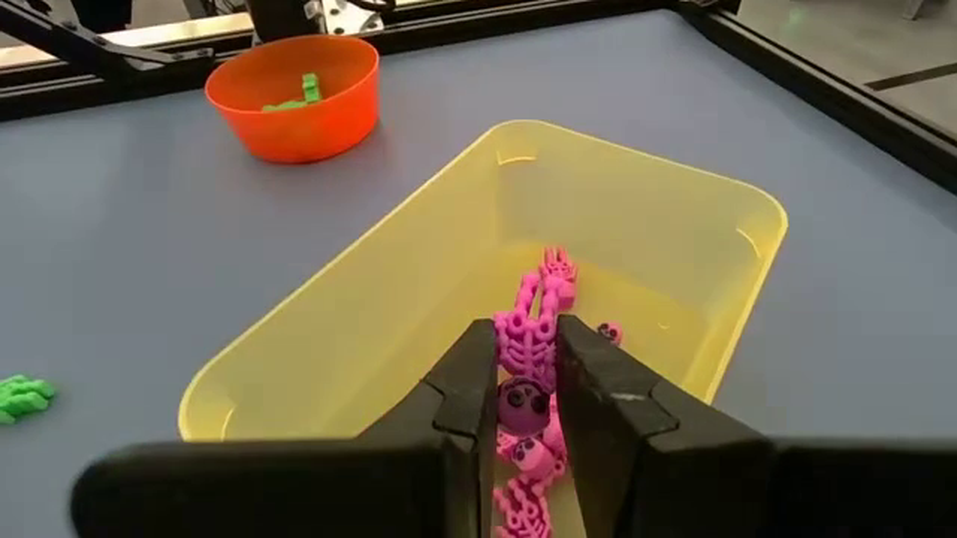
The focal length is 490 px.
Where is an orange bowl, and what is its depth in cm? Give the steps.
Position in the image: (301, 135)
Edges: (208, 99), (376, 99)
Apparent size = 376 - 208 = 168 px
Physical size: about 11.3 cm
Depth = focal length * physical size / apparent size = 490 * 11.3 / 168 = 33.0 cm
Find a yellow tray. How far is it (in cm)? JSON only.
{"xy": [669, 230], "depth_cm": 21.5}
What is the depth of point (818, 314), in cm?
22.2
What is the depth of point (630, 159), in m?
0.206
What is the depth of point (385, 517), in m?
0.036
